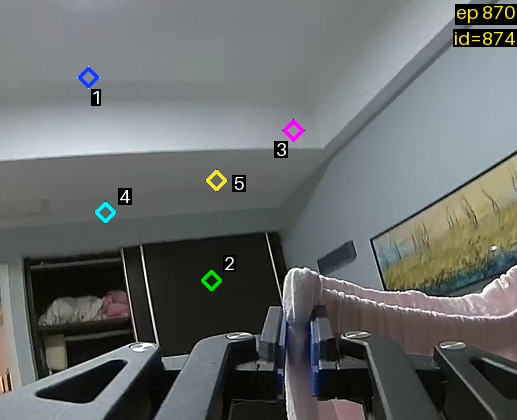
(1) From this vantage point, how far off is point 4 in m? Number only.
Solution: 2.66
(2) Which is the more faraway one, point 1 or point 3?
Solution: point 3
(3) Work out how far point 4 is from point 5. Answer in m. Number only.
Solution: 0.75
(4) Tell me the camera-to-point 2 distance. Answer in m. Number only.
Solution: 2.92
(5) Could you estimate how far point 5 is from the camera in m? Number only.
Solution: 2.57
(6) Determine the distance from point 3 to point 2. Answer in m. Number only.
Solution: 1.16
